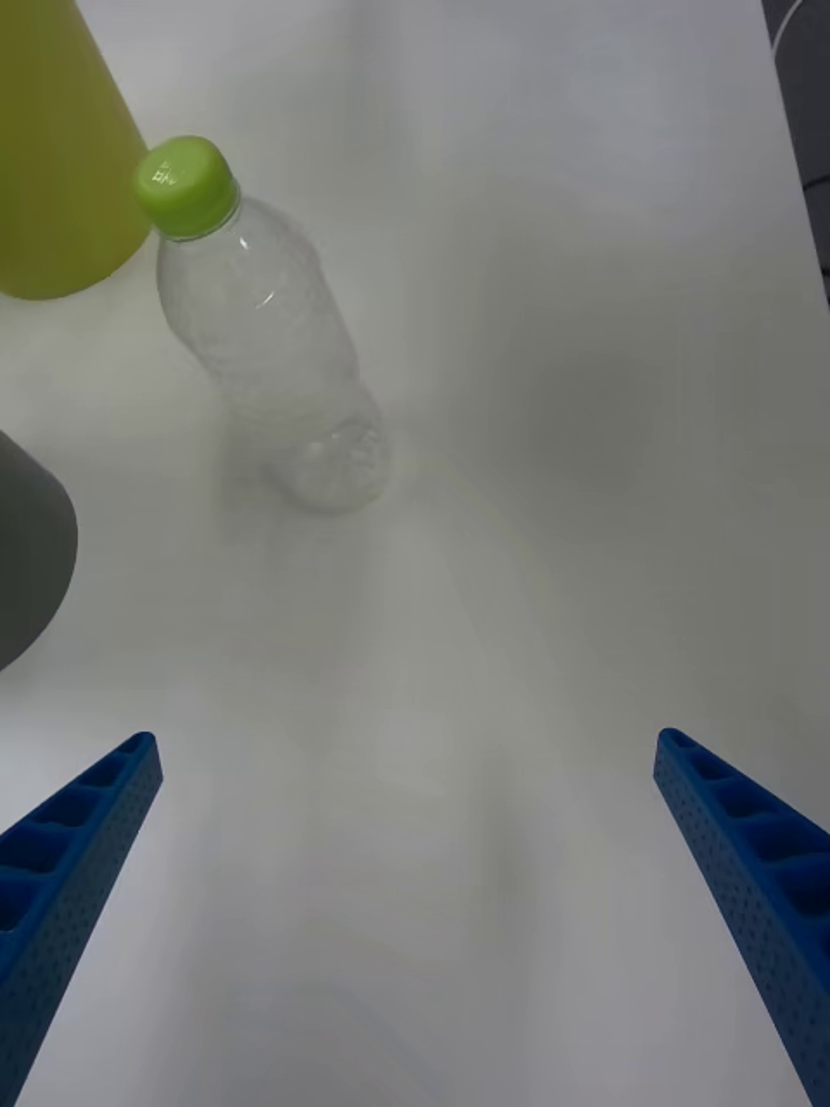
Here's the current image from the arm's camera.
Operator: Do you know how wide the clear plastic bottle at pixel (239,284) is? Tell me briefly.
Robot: Around 61 millimeters across.
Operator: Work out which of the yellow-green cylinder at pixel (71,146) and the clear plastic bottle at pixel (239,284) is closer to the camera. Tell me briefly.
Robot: Going with the clear plastic bottle.
